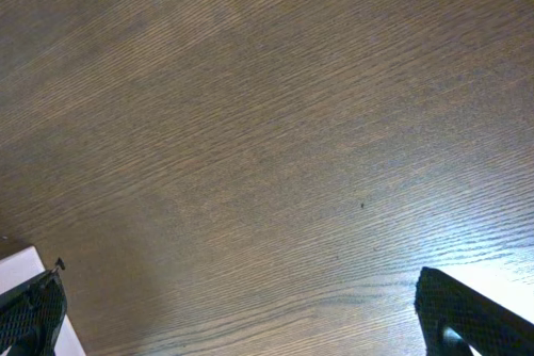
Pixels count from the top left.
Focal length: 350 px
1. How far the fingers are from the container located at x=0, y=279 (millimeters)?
309
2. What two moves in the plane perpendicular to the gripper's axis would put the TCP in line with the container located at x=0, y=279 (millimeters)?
left: 211; down: 155
